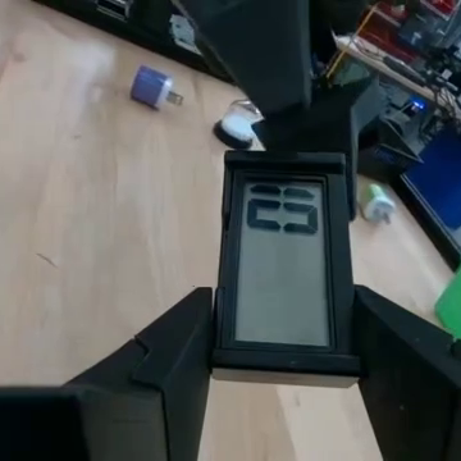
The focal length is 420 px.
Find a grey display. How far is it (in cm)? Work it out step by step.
Pixel: (282, 315)
Opposite edges: (238, 263), (324, 263)
Span in pixels = 324 − 238 = 86 px
True span ≈ 2.1 cm
Depth = focal length × true span / span in pixels = 420 × 2.1 / 86 = 10.3 cm
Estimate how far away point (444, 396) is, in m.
0.061
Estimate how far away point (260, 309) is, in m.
0.097
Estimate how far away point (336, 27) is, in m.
0.183
